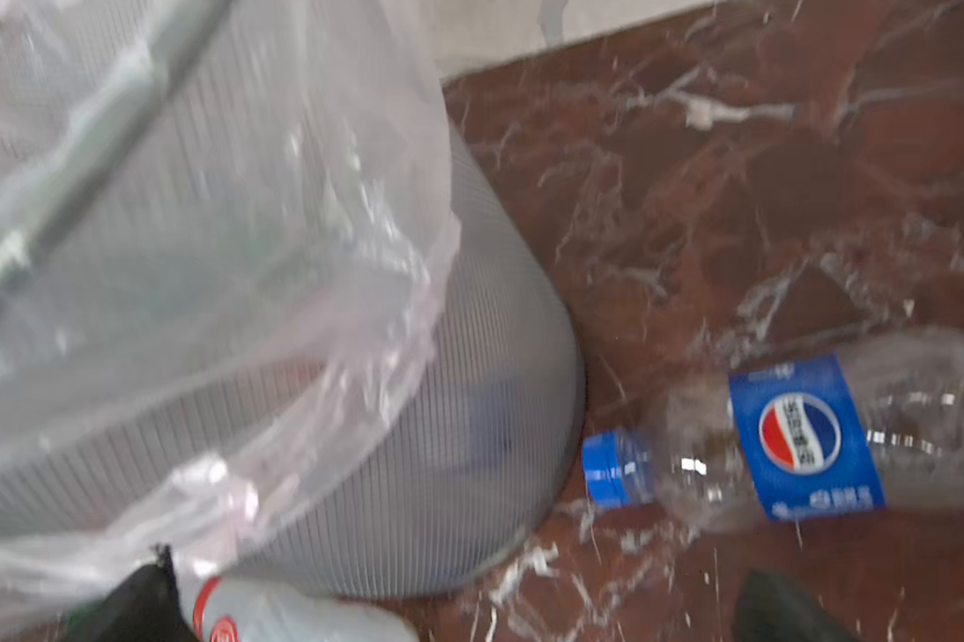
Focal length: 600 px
Which thirds line could the blue-labelled bottle near (867, 427) reach without crossing the centre of the frame: right or left? -> right
Suppose the robot wants the blue-labelled bottle near (867, 427) dead centre in its view. Should it rotate the camera right or left? -> right
